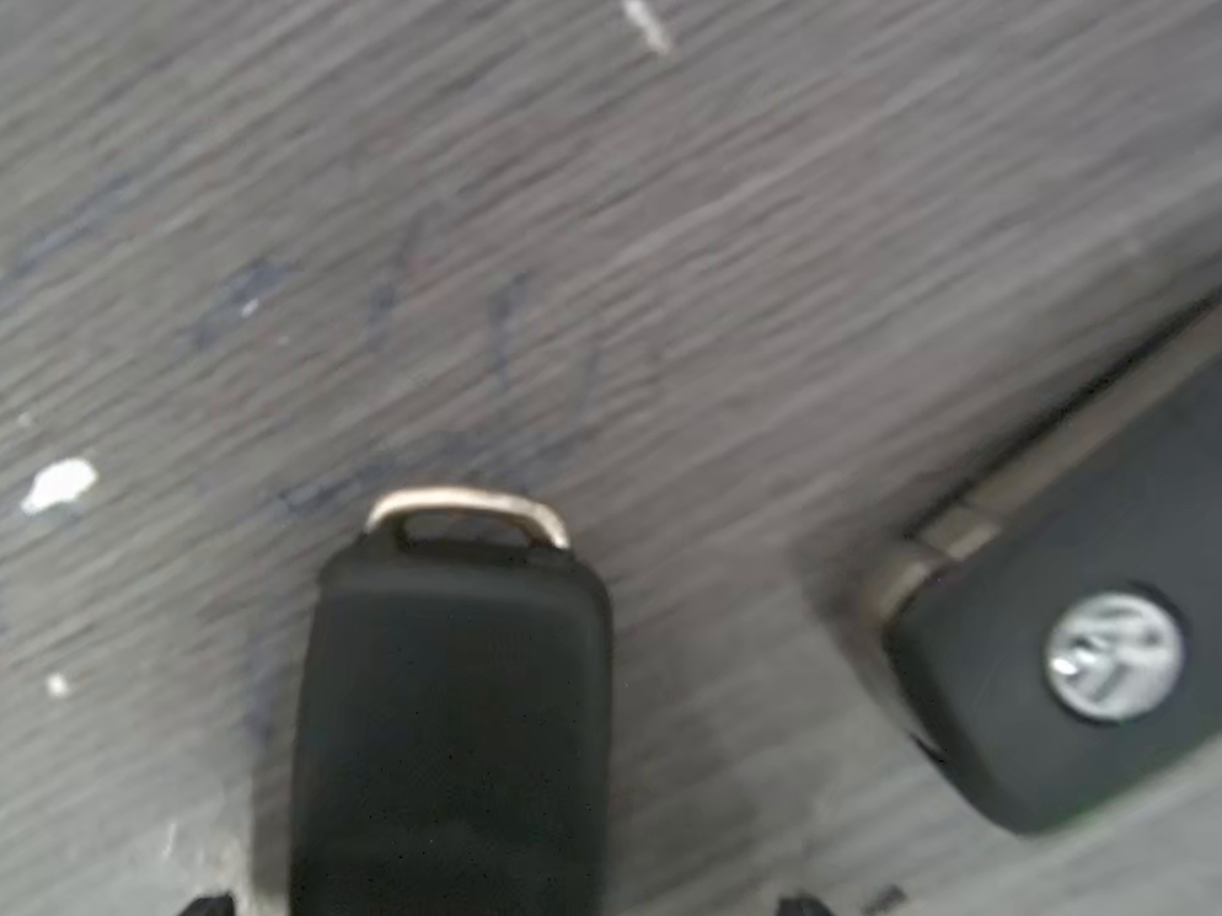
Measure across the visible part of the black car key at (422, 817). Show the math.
Real span ≈ 3.1 cm
Edge pixels: (289, 813), (606, 824)
Span in pixels = √((606 - 289)² + (824 - 813)²) = 317 px
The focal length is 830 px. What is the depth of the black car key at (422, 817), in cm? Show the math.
Depth = focal length × real span / span in pixels = 830 × 3.1 / 317 = 8.1 cm
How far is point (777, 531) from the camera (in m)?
0.093
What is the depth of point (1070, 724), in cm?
8.1
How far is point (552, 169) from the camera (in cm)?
8.7
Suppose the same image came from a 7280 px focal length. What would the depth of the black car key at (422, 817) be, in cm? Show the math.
Depth = focal length × real span / span in pixels = 7280 × 3.1 / 317 = 71.2 cm
